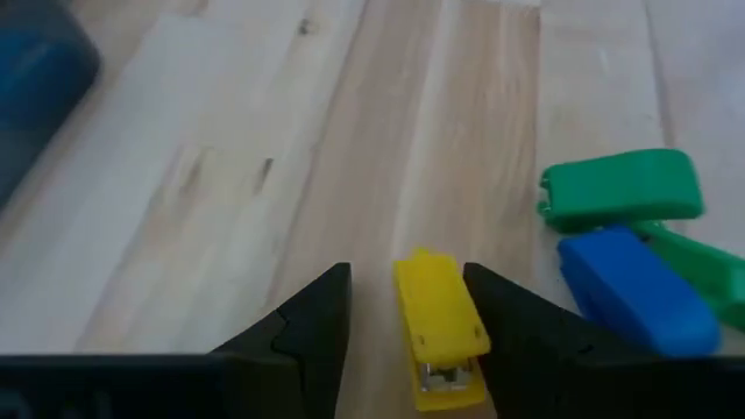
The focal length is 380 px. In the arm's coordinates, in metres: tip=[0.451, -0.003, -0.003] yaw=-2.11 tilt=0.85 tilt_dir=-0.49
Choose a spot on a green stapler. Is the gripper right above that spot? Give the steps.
Green stapler: pixel (622, 185)
Spot straight below the gripper: (409, 278)
Offset right in the image ≈ 0.060 m
Offset up in the image ≈ 0.019 m
Image right, in the arm's axes = (cos(yaw), sin(yaw)) = (cos(-2.11), sin(-2.11)) = (-0.513, -0.858)
Image up, in the arm's axes = (-sin(yaw), cos(yaw)) = (0.858, -0.513)
Move = offset right × image right + offset up × image up = 0.060 × (-0.513, -0.858) + 0.019 × (0.858, -0.513) = (-0.014, -0.061) m
Target = tip + move = (0.451, -0.003) + (-0.014, -0.061) = (0.437, -0.064) m
Length of the move = √((-0.014)² + (-0.061)²) = 0.063 m
Lined up (within 0.02 m)? 0.063 ≥ 0.02, so no
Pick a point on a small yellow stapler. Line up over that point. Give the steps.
Small yellow stapler: pixel (440, 332)
Spot straight below the gripper: (409, 278)
Offset right in the image ≈ 0.007 m
Offset up in the image ≈ -0.019 m
Image right, in the arm's axes = (cos(yaw), sin(yaw)) = (cos(-2.11), sin(-2.11)) = (-0.513, -0.858)
Image up, in the arm's axes = (-sin(yaw), cos(yaw)) = (0.858, -0.513)
Move = offset right × image right + offset up × image up = 0.007 × (-0.513, -0.858) + (-0.019) × (0.858, -0.513) = (-0.020, 0.004) m
Target = tip + move = (0.451, -0.003) + (-0.020, 0.004) = (0.431, 0.001) m
Length of the move = √((-0.020)² + 0.004²) = 0.02040 m
Already lined up (within 0.02 m)? 0.02040 ≥ 0.02, so no
